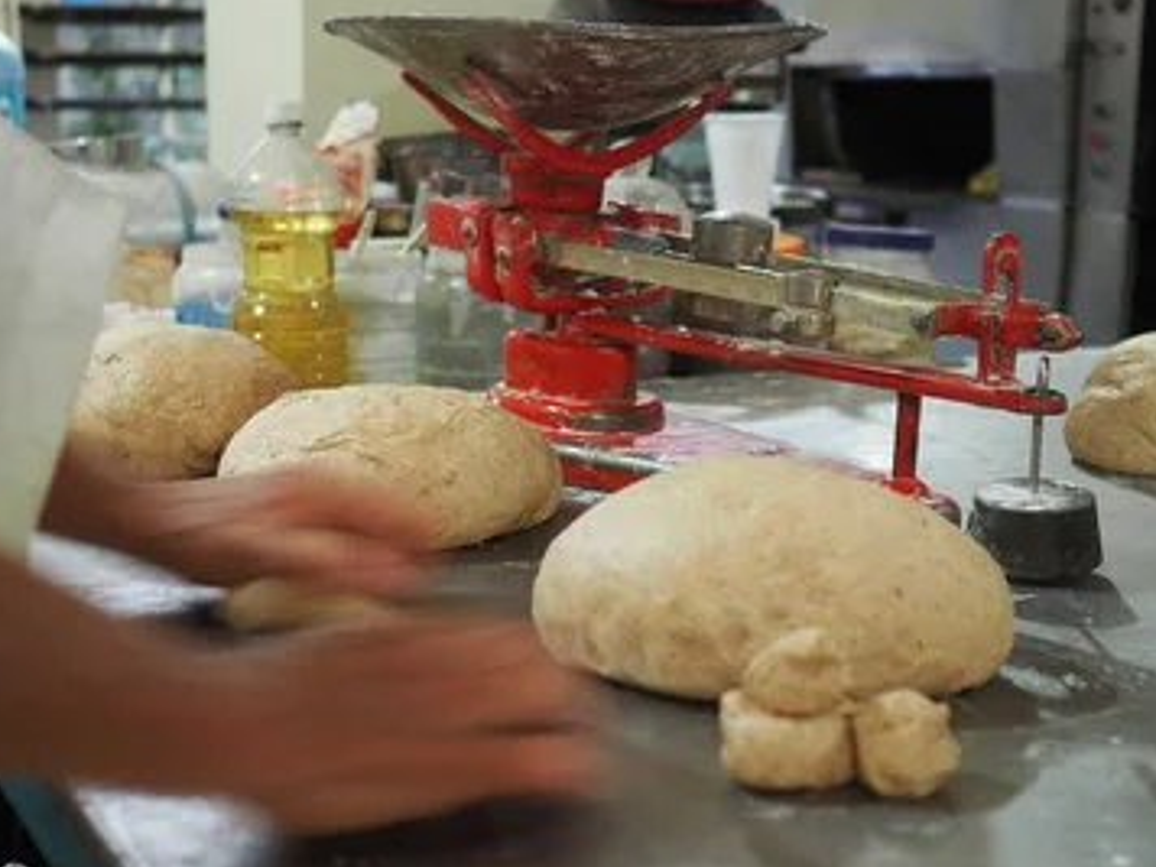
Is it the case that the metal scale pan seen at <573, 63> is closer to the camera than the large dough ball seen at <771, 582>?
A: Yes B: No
B
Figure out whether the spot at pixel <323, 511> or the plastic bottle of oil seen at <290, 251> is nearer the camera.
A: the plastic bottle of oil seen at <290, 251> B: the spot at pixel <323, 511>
B
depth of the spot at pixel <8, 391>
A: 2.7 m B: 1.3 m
B
